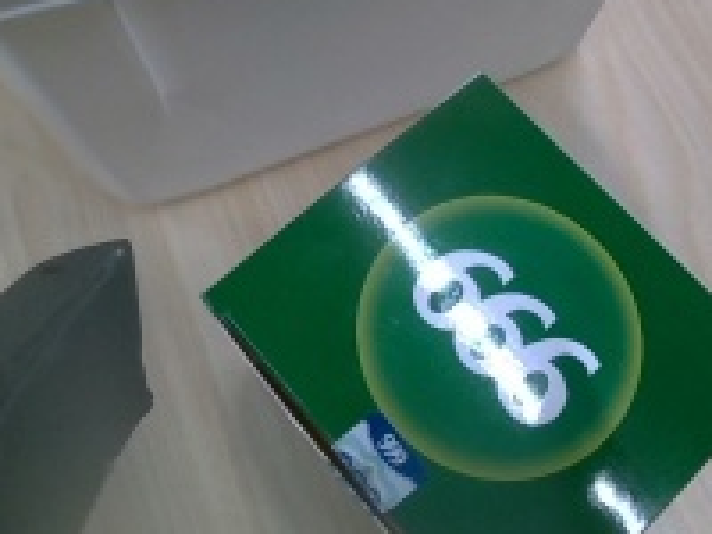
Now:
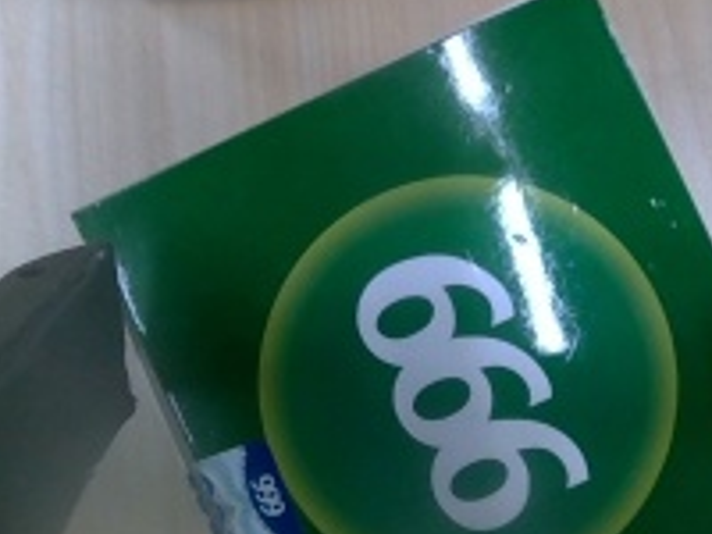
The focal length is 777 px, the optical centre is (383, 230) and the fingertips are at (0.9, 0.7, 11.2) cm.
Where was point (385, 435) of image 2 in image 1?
[460, 378]
